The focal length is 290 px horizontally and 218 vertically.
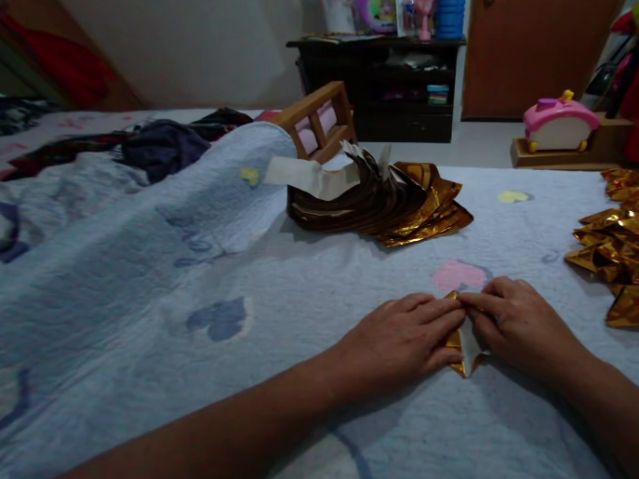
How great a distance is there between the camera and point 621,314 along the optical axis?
0.701ft

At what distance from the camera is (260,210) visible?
2.105ft

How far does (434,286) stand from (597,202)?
1.183 ft

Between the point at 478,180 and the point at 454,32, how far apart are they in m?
1.486

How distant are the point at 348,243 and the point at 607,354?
357 millimetres

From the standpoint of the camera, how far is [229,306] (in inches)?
15.83

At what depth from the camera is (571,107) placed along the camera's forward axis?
2.335 feet

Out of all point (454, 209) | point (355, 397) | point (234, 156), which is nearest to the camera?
point (355, 397)

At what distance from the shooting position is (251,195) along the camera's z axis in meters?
0.619

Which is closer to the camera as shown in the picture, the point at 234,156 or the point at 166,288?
the point at 166,288

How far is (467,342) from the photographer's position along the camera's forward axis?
268 millimetres

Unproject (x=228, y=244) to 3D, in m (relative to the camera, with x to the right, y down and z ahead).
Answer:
(-0.136, 0.010, 0.559)

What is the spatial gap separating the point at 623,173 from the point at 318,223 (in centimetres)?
56.9

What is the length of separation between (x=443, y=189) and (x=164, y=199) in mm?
391

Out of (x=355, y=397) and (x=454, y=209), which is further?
(x=454, y=209)

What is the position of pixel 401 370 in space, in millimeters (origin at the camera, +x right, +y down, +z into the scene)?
(68, 145, 239)

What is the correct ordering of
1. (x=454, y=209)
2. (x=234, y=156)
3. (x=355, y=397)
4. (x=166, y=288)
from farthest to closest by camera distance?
(x=234, y=156)
(x=166, y=288)
(x=454, y=209)
(x=355, y=397)

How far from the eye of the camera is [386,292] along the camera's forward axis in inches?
13.75

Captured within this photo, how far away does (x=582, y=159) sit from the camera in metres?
0.808

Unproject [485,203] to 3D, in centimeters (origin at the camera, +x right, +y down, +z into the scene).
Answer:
(27.4, -8.2, 42.7)

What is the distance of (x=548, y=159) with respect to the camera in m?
0.857

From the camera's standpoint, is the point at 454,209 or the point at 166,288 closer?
the point at 454,209

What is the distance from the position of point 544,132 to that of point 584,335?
0.959 metres
